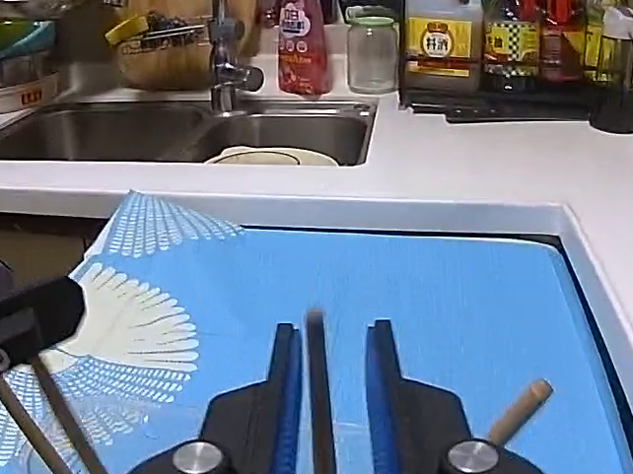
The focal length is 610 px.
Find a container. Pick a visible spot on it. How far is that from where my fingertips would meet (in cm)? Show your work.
Where the fingertips would meet: at (334, 361), depth: about 12.9 cm
Container: at (442, 50), depth: about 98.2 cm
Forward = object depth - fingertip depth = 98.2 - 12.9 = 85.3 cm
Right of the fingertips: about 18.7 cm
Down from the fingertips: about -27.8 cm
Distance = sqrt(forward^2 + right^2 + down^2) = sqrt(85.3^2 + 18.7^2 + (-27.8)^2) = 91.6 cm
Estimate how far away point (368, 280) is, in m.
0.585
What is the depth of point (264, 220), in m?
0.686
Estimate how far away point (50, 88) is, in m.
1.176
